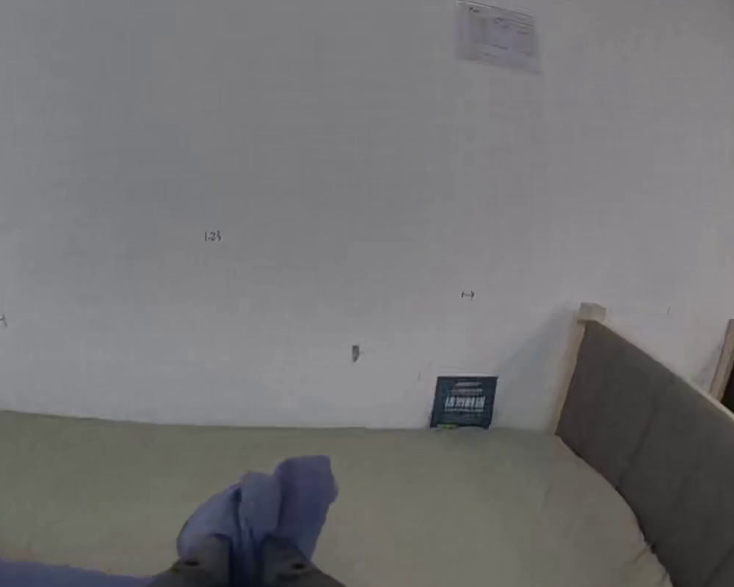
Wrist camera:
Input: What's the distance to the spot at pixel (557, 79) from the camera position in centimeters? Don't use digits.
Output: ninety-three centimetres
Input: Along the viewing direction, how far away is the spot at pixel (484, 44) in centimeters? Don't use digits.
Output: eighty-nine centimetres
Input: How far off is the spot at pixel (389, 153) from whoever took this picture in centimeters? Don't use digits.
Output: ninety-two centimetres
